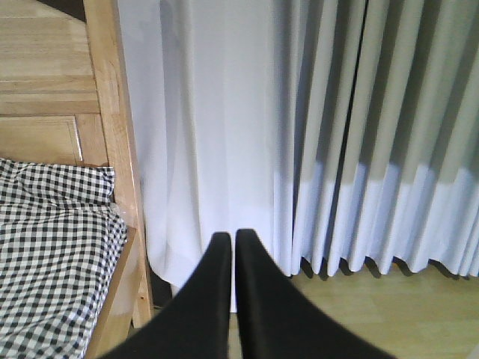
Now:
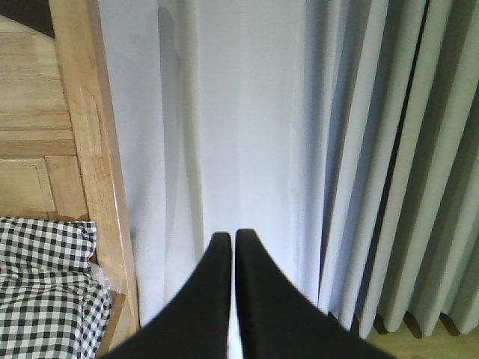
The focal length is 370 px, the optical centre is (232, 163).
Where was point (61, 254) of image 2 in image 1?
[88, 191]
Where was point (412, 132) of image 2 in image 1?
[361, 100]
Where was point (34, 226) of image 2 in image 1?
[66, 170]
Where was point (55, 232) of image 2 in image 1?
[82, 174]
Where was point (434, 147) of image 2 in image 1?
[380, 113]
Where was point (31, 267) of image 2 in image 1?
[66, 199]
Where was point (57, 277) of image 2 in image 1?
[85, 206]
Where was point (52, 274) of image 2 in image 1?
[81, 205]
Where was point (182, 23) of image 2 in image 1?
[180, 11]
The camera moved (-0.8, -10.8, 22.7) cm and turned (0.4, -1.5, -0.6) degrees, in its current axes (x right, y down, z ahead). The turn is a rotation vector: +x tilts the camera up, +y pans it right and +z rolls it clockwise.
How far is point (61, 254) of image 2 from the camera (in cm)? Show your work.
Same point in image 1: (88, 191)
Lens distortion: small
Without the rotation = (88, 191) rotated by (-0.4, 1.5, 0.6) degrees = (99, 192)
Shift in y = 192 − 254 = -62 px
Pixels from centre = 192 − 163 = 29 px
Depth = (focal length × move down − pixels from centre × move ahead) ÷ shift = (370 × (-10.8) − 29 × 22.7) ÷ (-62) = (-3996 − 658.3) ÷ (-62) = -4654.3 ÷ (-62) = 75.1 cm
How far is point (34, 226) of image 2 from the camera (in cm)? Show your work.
Same point in image 1: (66, 170)
Lens distortion: small
Without the rotation = (66, 170) rotated by (-0.4, 1.5, 0.6) degrees = (77, 171)
Shift in y = 171 − 226 = -55 px
Pixels from centre = 171 − 163 = 8 px
Depth = (focal length × move down − pixels from centre × move ahead) ÷ shift = (370 × (-10.8) − 8 × 22.7) ÷ (-55) = (-3996 − 181.6) ÷ (-55) = -4177.6 ÷ (-55) = 76.0 cm
